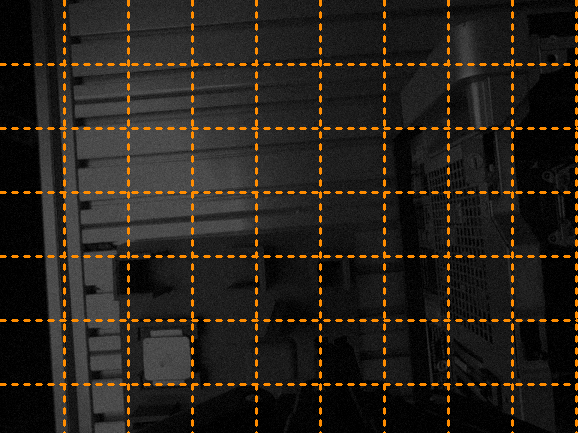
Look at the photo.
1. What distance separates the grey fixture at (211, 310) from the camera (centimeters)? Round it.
37 centimetres
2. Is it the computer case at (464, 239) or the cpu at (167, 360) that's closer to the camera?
the computer case
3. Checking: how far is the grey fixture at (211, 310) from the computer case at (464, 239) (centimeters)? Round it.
23 centimetres
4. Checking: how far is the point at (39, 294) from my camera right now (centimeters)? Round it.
121 centimetres
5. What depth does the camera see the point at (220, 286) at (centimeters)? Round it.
37 centimetres
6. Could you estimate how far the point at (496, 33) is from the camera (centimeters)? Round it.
20 centimetres
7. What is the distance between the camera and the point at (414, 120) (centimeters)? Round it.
29 centimetres
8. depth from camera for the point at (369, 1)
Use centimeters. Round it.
37 centimetres
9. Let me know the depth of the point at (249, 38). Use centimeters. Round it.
38 centimetres
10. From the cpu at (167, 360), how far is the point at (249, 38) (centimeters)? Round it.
30 centimetres
